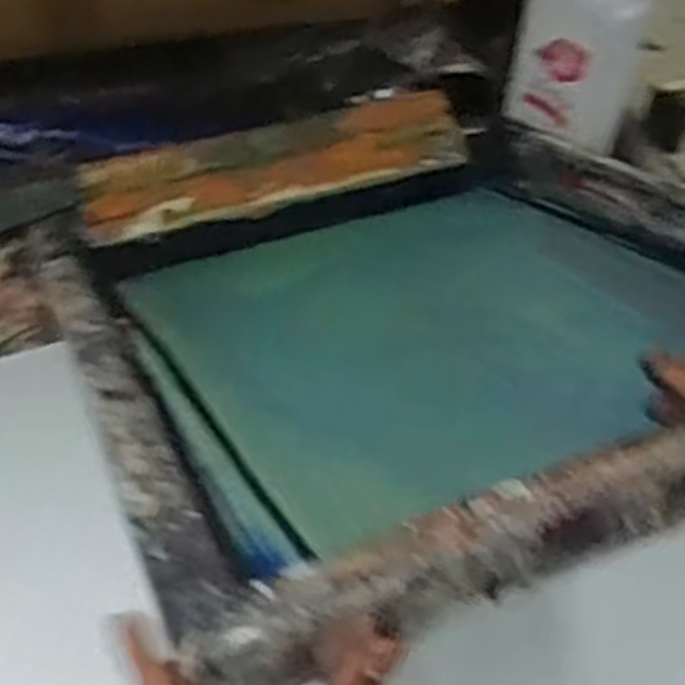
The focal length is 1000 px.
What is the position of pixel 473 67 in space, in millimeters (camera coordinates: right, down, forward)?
(147, -308, 1106)

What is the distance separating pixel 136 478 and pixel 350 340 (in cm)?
23.8

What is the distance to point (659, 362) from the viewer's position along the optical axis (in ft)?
1.496

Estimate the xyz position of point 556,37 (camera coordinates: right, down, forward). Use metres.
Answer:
(0.189, -0.270, 0.868)

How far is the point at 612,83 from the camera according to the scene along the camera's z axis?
883 mm

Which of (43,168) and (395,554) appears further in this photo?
(43,168)

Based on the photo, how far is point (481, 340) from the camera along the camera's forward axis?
68.2 centimetres

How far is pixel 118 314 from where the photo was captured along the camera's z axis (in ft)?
2.445

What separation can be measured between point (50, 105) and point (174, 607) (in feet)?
2.725

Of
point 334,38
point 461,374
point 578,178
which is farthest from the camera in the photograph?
point 334,38

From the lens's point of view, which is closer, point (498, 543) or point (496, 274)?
point (498, 543)

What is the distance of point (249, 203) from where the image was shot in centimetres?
85.4

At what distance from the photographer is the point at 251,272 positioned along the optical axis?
2.588 feet

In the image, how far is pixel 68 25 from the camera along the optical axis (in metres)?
0.862

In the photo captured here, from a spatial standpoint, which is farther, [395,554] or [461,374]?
[461,374]

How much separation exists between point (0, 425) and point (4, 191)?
412 mm

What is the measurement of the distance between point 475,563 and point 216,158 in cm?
52.7

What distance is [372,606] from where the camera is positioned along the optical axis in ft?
1.328

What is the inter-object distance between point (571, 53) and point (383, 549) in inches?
23.69

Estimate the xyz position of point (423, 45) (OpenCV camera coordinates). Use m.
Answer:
(0.088, -0.322, 1.072)

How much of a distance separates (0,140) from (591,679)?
838mm

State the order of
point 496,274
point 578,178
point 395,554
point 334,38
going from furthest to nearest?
1. point 334,38
2. point 578,178
3. point 496,274
4. point 395,554

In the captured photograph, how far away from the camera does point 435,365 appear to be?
0.673 metres
